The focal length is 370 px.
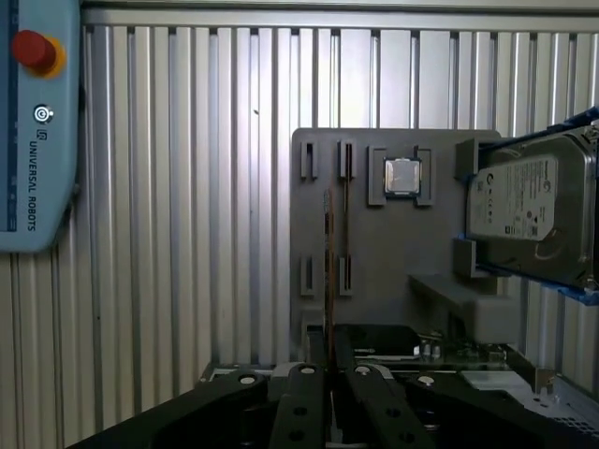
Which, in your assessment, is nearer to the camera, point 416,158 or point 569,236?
point 569,236

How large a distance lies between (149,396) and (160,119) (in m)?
0.28

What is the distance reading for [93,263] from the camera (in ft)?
1.20

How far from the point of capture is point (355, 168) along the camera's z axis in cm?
34.0

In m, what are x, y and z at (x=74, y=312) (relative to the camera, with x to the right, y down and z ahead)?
(-0.229, 0.085, 0.371)

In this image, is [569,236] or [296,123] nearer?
[569,236]

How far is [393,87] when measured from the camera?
0.36 metres

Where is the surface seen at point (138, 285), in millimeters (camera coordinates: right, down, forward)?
(-163, 57, 369)

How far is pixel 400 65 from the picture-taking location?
0.36m

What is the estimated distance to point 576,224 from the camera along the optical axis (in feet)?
0.73

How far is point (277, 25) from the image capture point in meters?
0.36

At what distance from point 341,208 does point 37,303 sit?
1.047ft

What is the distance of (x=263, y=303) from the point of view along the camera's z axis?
0.37 meters

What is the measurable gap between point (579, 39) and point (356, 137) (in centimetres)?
24.3

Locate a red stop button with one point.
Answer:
[33, 49]

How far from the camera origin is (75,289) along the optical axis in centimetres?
37.0

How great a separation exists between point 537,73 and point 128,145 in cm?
40.9

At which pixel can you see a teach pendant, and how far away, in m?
(37, 168), 0.322 m

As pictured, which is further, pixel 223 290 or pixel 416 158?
pixel 223 290
